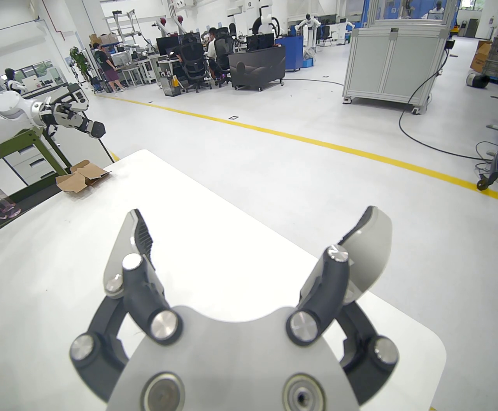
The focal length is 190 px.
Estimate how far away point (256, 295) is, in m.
0.308
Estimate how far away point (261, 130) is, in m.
2.162
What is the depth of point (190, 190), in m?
0.536
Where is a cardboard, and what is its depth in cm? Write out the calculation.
Position in the image: (85, 173)
Edge pixels: (61, 189), (97, 166)
Size in pixels = sqrt((97 - 61)^2 + (189 - 166)^2) = 43 px
True size: about 13.4 cm
Distance from the camera = focal length * true size / size in pixels = 190 * 13.4 / 43 = 59.2 cm
